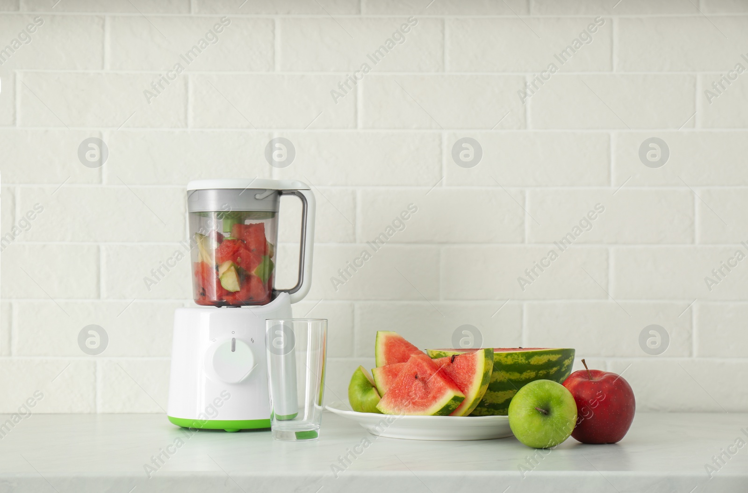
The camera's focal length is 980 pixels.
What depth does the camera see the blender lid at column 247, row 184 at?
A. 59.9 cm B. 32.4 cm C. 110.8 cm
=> C. 110.8 cm
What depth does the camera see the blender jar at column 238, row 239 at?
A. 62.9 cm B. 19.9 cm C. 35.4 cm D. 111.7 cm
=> D. 111.7 cm
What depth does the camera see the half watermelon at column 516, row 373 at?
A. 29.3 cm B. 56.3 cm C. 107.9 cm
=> C. 107.9 cm
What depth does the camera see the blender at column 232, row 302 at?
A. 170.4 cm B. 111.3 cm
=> B. 111.3 cm
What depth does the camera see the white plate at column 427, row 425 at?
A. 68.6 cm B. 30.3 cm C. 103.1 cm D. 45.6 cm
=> C. 103.1 cm
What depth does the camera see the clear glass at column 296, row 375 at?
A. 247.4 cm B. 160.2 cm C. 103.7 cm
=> C. 103.7 cm
